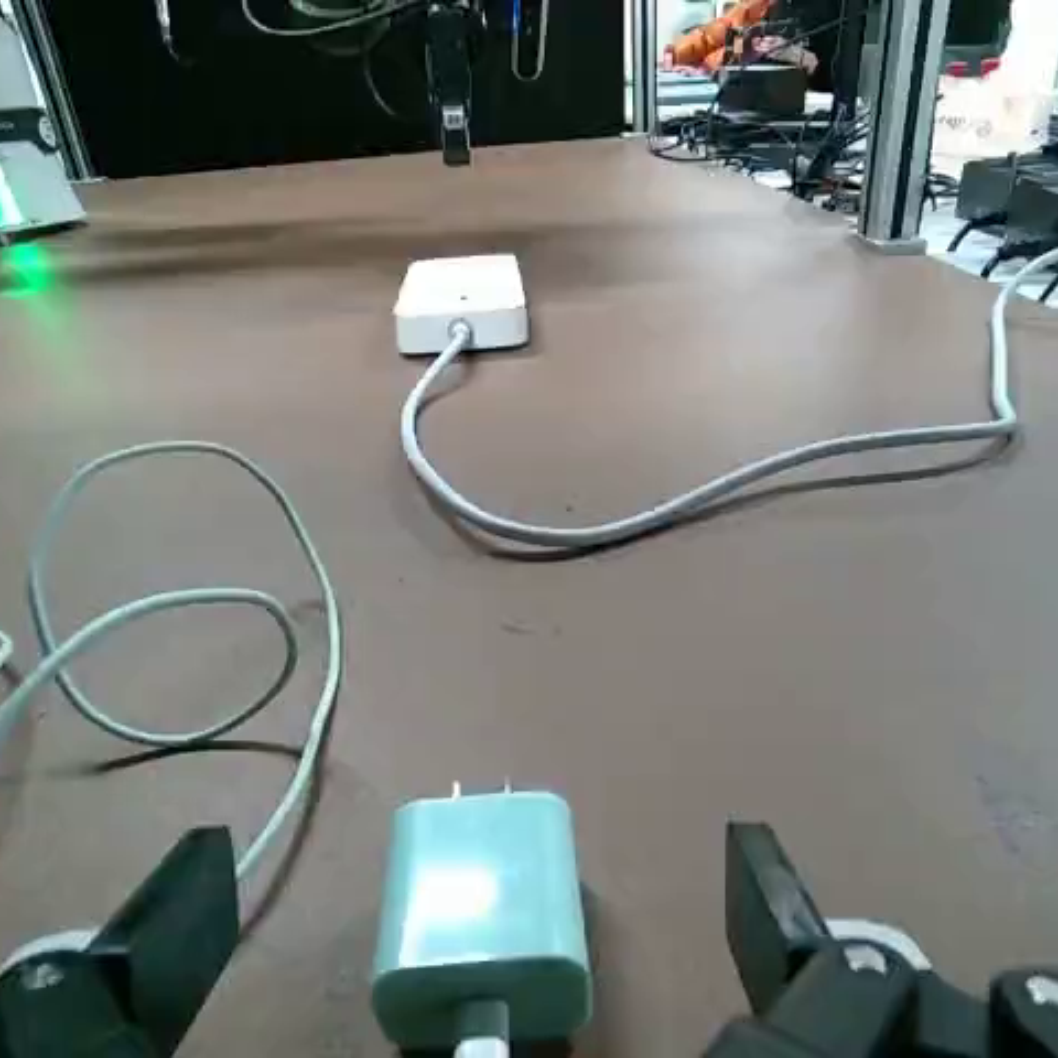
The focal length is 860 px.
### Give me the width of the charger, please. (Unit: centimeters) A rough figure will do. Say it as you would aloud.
four centimetres

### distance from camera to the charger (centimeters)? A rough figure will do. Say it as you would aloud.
seventeen centimetres

